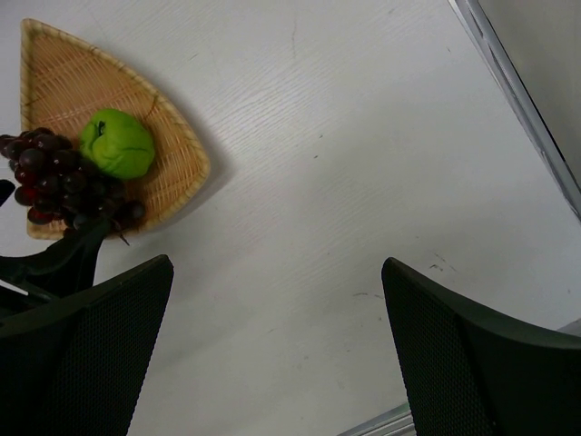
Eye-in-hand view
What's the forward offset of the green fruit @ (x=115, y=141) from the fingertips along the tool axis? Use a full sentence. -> Along where the gripper points, the separation between its tips and the green fruit @ (x=115, y=141) is 0.189 m.
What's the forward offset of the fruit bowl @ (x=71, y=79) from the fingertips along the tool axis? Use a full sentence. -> Along where the gripper points, the separation between its tips and the fruit bowl @ (x=71, y=79) is 0.273 m.
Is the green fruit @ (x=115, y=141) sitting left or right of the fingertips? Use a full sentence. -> To grasp the green fruit @ (x=115, y=141), the jaws have to slide left.
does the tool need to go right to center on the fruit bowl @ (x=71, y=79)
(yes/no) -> No.
